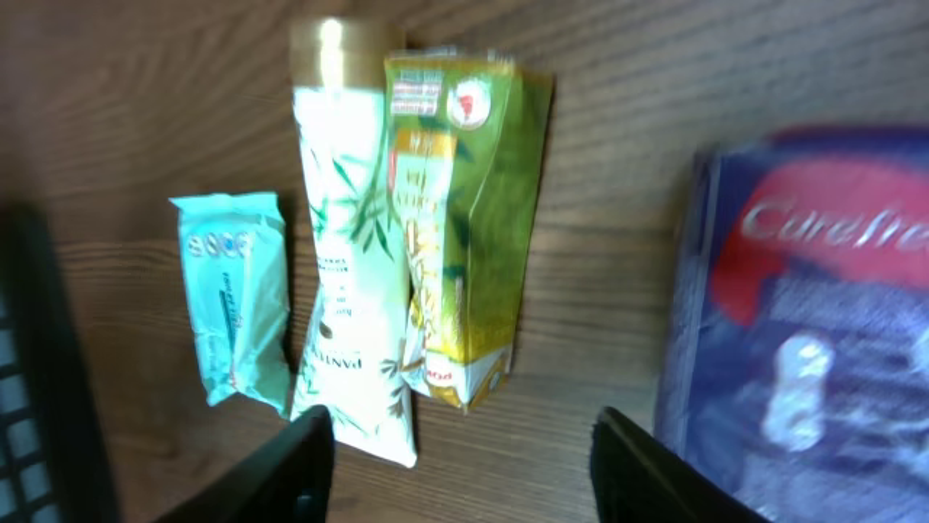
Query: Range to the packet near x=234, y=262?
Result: About 0.258 metres.
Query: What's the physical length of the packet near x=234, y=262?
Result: About 0.109 metres.
